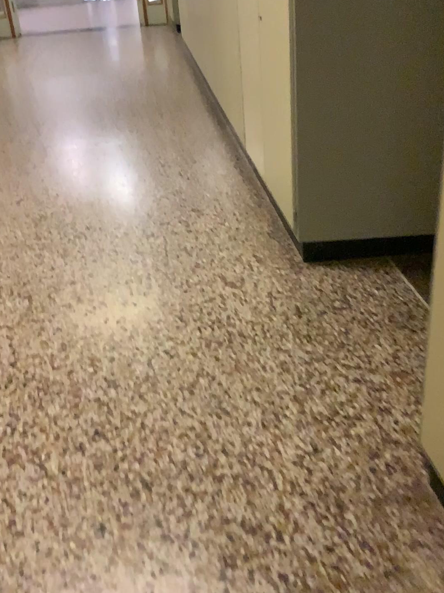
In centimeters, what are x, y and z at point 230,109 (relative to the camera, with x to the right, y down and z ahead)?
(6, -128, 455)

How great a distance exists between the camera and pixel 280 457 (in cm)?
192

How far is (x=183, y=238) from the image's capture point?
10.6ft

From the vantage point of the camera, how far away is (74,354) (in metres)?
2.46

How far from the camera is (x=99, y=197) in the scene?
3.80 metres

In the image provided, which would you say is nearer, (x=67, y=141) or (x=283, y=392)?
(x=283, y=392)

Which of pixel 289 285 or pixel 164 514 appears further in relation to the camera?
pixel 289 285

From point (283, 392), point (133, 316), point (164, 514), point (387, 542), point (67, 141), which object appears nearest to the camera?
point (387, 542)

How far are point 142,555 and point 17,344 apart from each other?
1.14 m

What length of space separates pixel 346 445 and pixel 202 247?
1442mm

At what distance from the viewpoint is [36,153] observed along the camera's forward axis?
458 centimetres

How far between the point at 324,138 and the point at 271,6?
2.07ft

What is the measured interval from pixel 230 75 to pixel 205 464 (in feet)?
10.1

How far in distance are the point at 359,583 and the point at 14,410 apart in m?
1.23

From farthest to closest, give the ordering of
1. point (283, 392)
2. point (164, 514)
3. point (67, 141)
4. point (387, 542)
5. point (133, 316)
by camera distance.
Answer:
point (67, 141) → point (133, 316) → point (283, 392) → point (164, 514) → point (387, 542)

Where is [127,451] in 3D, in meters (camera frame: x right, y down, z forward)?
(-0.28, 0.46, 1.99)

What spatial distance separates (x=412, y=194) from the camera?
2809mm

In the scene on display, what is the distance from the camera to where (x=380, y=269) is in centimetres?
285

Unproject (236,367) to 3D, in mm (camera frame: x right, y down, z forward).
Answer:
(52, 243, 2315)

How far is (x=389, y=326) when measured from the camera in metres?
2.45

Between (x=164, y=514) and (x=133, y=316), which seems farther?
(x=133, y=316)

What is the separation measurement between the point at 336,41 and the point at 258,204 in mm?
1178

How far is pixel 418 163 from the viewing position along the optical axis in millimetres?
2730
